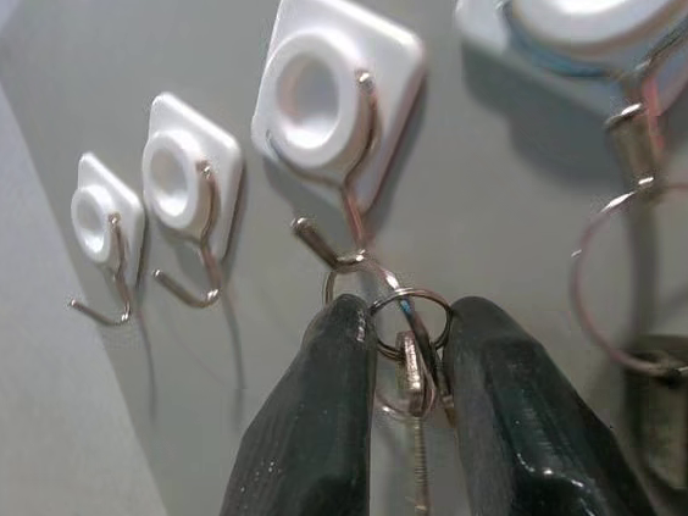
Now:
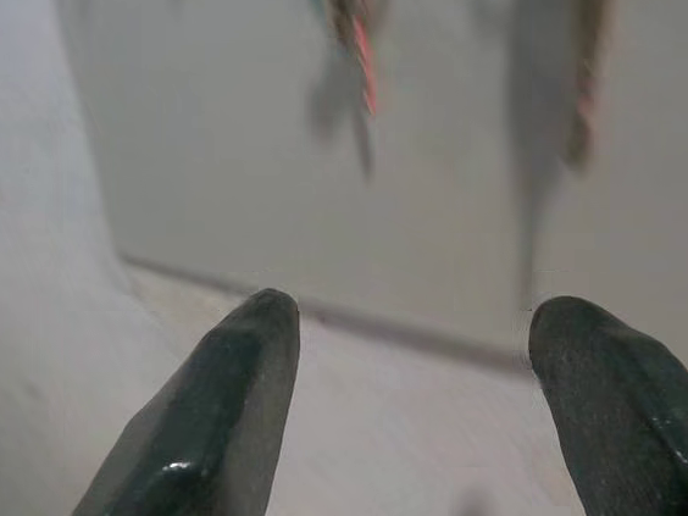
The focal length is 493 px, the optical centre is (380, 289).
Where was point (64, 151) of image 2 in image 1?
[144, 513]
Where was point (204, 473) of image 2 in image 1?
on the gripper
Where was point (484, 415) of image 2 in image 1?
out of view
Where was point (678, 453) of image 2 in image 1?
on the gripper
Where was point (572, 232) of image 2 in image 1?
out of view
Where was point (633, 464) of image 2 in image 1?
on the gripper
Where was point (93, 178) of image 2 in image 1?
out of view
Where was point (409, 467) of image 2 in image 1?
out of view
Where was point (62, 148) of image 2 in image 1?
[143, 510]
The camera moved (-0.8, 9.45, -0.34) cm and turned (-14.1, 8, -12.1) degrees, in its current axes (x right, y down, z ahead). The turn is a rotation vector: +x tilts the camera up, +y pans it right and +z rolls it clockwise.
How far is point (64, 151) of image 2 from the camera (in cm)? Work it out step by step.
Match in image 1: (144, 513)
Lens distortion: small
Corrected for the turn = (144, 513) rotated by (14.1, -8, 12.1) degrees = (42, 331)
Shift in y = 331 − 151 = 180 px
Pixels from centre = 331 − 289 = 42 px
Depth = (focal length × move down − pixels from centre × move ahead) / shift = (493 × 9.45 − 42 × (-0.34)) / 180 = (4658.85 − (-14.28)) / 180 = 4673.13 / 180 = 26.0 cm
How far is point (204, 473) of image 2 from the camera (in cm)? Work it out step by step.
Match in image 1: it moves with the camera, so can't triangulate
Depth ≈ 5.5 cm
